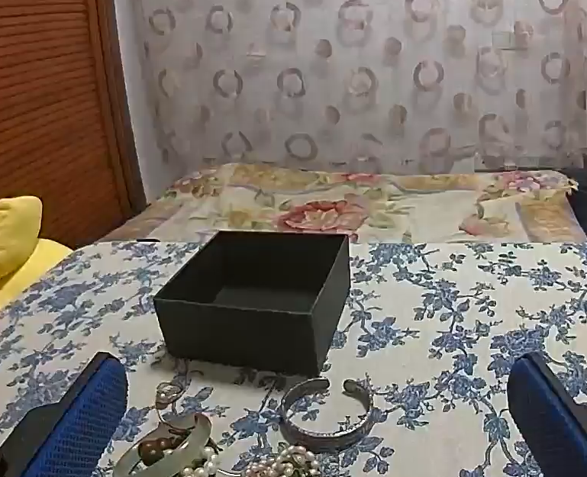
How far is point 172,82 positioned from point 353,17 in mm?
969

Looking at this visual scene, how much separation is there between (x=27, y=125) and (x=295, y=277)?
0.966 metres

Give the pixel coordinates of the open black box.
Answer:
(256, 301)

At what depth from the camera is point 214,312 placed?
13.13 inches

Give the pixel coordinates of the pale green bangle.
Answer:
(165, 466)

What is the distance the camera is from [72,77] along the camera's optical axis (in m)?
1.203

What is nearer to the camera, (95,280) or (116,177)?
(95,280)

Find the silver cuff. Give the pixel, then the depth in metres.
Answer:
(326, 416), 0.298 metres

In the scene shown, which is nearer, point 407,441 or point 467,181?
point 407,441

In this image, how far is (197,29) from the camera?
2137mm

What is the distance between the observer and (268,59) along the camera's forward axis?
7.020 ft

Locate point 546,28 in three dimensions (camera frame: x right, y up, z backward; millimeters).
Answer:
(1143, 956, -1765)

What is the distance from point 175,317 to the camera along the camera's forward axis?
0.348 m

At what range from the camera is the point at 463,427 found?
0.269 m

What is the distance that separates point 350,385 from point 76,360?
24.0 centimetres

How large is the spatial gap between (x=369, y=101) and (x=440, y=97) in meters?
0.333

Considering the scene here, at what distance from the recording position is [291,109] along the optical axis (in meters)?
2.221

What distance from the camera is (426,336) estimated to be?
362 millimetres

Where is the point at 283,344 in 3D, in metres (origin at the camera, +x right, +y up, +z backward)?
(-0.007, -0.075, -0.328)

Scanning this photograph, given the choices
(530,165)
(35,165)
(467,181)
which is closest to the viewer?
(35,165)
